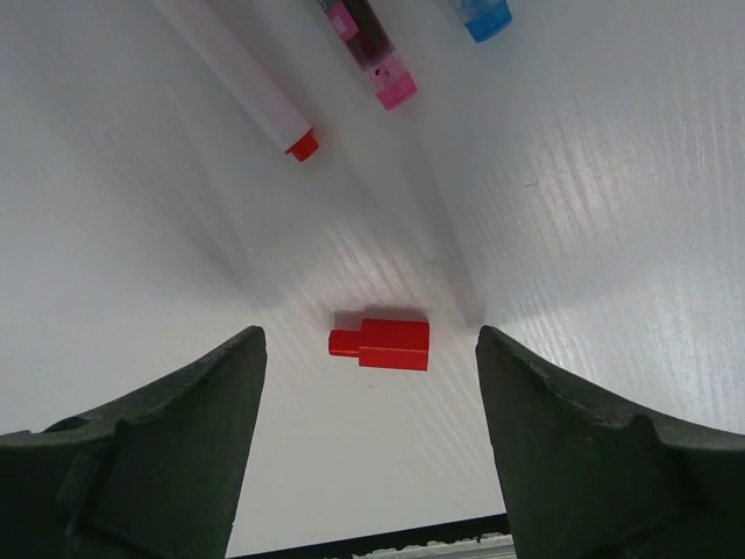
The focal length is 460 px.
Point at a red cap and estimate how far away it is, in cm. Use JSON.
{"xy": [387, 344], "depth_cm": 15.1}
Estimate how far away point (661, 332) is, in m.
0.148
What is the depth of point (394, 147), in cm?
12.3
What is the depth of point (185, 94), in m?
0.120
